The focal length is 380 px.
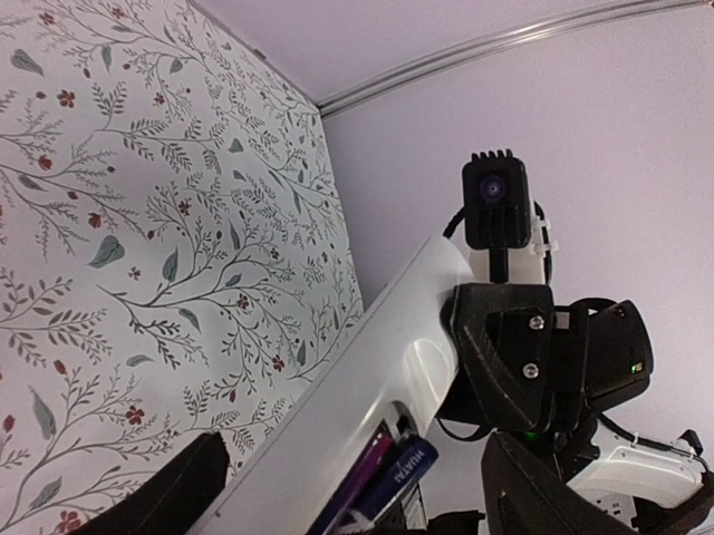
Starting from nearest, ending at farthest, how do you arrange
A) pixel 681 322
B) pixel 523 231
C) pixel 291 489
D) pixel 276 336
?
pixel 291 489, pixel 523 231, pixel 276 336, pixel 681 322

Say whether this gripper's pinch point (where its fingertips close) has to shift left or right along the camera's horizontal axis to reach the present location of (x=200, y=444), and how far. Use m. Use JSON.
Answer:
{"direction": "left", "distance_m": 0.039}

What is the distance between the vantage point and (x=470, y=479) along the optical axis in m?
0.600

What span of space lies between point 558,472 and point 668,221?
1.758 feet

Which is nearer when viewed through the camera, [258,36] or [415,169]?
[258,36]

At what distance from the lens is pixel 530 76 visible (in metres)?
0.617

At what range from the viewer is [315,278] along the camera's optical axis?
1.673 ft

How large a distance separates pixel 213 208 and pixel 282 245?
11.8cm

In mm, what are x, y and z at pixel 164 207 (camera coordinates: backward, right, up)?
(-292, -160, 46)

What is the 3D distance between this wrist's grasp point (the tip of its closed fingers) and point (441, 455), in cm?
63.4

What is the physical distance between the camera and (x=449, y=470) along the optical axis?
0.618 metres

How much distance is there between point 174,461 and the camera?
0.074 m

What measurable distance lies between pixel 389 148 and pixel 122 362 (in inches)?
24.16

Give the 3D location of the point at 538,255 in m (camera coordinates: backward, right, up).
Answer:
(-0.196, 0.103, 0.003)

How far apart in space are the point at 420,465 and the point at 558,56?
0.782m

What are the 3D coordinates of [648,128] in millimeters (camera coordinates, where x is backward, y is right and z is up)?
(-521, 537, 243)

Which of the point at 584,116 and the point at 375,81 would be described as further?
the point at 375,81

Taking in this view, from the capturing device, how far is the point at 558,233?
1.903 ft

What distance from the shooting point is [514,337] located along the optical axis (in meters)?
0.150

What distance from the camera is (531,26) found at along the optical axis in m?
0.598

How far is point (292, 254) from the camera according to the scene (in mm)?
472

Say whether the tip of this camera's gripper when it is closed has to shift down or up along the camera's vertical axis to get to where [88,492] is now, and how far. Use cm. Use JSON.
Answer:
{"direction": "down", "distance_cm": 8.5}

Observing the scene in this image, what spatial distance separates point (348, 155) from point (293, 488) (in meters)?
0.724

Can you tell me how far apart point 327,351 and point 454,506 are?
43.2 cm

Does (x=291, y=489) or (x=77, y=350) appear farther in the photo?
(x=77, y=350)

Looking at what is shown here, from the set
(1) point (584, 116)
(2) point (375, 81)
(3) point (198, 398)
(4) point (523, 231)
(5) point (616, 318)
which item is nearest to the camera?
(4) point (523, 231)

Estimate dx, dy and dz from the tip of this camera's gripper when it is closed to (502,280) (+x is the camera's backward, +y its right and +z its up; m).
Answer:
(-0.103, 0.080, 0.043)
